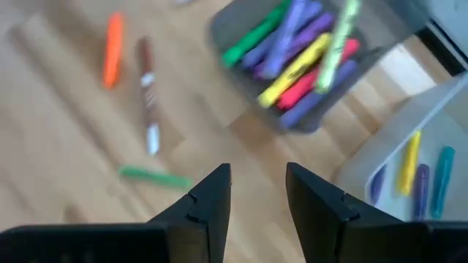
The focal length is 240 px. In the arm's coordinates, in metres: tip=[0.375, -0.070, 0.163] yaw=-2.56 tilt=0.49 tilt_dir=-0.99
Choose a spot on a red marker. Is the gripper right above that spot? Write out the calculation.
Red marker: at (301, 88)
Spot straight below the gripper: (247, 166)
Error right in the image ≈ 0.061 m
Error up in the image ≈ 0.091 m
Image right, in the arm's axes = (cos(yaw), sin(yaw)) = (cos(-2.56), sin(-2.56)) = (-0.836, -0.549)
Image up, in the arm's axes = (-sin(yaw), cos(yaw)) = (0.549, -0.836)
Move = error right * image right + error up * image up = 0.061 * (-0.836, -0.549) + 0.091 * (0.549, -0.836) = (-0.001, -0.110) m
New position = tip + move = (0.375, -0.070) + (-0.001, -0.110) = (0.374, -0.180) m
Length of the move = sqrt((-0.001)^2 + (-0.110)^2) = 0.110 m
Lined up (within 0.02 m)? 0.110 >= 0.02, so no
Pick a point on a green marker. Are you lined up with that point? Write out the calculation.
Green marker: at (345, 24)
Spot straight below the gripper: (247, 166)
Error right in the image ≈ 0.115 m
Error up in the image ≈ 0.167 m
Image right, in the arm's axes = (cos(yaw), sin(yaw)) = (cos(-2.56), sin(-2.56)) = (-0.836, -0.549)
Image up, in the arm's axes = (-sin(yaw), cos(yaw)) = (0.549, -0.836)
Move = error right * image right + error up * image up = 0.115 * (-0.836, -0.549) + 0.167 * (0.549, -0.836) = (-0.004, -0.203) m
New position = tip + move = (0.375, -0.070) + (-0.004, -0.203) = (0.371, -0.273) m
Length of the move = sqrt((-0.004)^2 + (-0.203)^2) = 0.203 m
Lined up (within 0.02 m)? 0.203 >= 0.02, so no
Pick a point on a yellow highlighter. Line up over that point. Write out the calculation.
Yellow highlighter: at (309, 55)
Spot straight below the gripper: (247, 166)
Error right in the image ≈ 0.069 m
Error up in the image ≈ 0.126 m
Image right, in the arm's axes = (cos(yaw), sin(yaw)) = (cos(-2.56), sin(-2.56)) = (-0.836, -0.549)
Image up, in the arm's axes = (-sin(yaw), cos(yaw)) = (0.549, -0.836)
Move = error right * image right + error up * image up = 0.069 * (-0.836, -0.549) + 0.126 * (0.549, -0.836) = (0.011, -0.143) m
New position = tip + move = (0.375, -0.070) + (0.011, -0.143) = (0.386, -0.213) m
Length of the move = sqrt(0.011^2 + (-0.143)^2) = 0.143 m
Lined up before moving (within 0.02 m)? 0.143 >= 0.02, so no
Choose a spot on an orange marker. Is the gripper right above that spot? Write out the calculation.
Orange marker: at (115, 21)
Spot straight below the gripper: (247, 166)
Error right in the image ≈ -0.160 m
Error up in the image ≈ 0.172 m
Image right, in the arm's axes = (cos(yaw), sin(yaw)) = (cos(-2.56), sin(-2.56)) = (-0.836, -0.549)
Image up, in the arm's axes = (-sin(yaw), cos(yaw)) = (0.549, -0.836)
Move = error right * image right + error up * image up = -0.160 * (-0.836, -0.549) + 0.172 * (0.549, -0.836) = (0.228, -0.056) m
New position = tip + move = (0.375, -0.070) + (0.228, -0.056) = (0.603, -0.126) m
Length of the move = sqrt(0.228^2 + (-0.056)^2) = 0.235 m
Lined up (within 0.02 m)? 0.235 >= 0.02, so no
